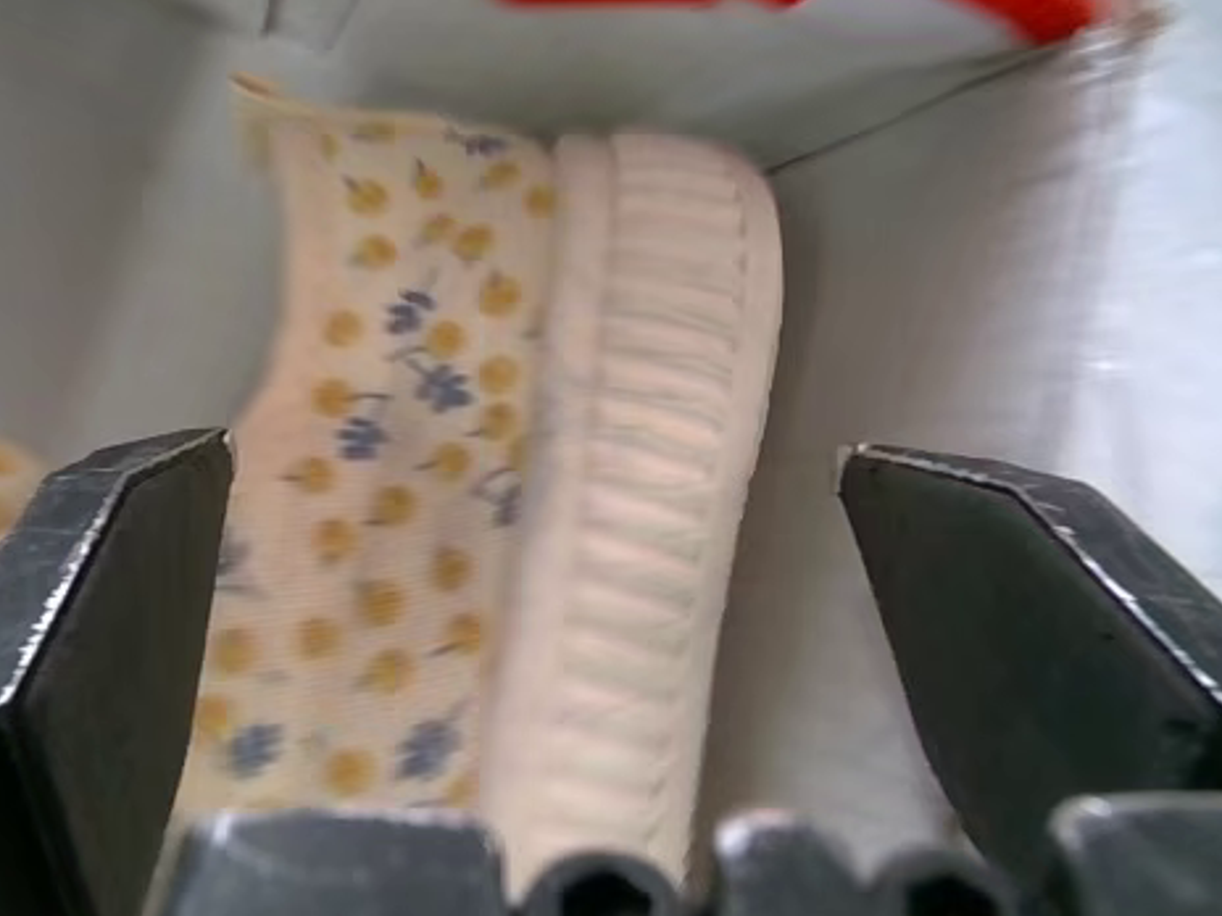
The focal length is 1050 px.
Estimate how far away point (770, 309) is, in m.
0.15
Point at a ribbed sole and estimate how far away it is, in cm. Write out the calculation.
Pixel: (651, 456)
Edge pixels: (525, 520), (737, 546)
Apparent size = √((737 − 525)² + (546 − 520)²) = 214 px
True size ≈ 3.0 cm
Depth = focal length × true size / apparent size = 1050 × 3.0 / 214 = 14.7 cm
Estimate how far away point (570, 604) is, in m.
0.14
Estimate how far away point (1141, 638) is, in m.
0.06
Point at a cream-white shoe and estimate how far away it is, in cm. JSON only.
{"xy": [427, 456], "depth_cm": 14.7}
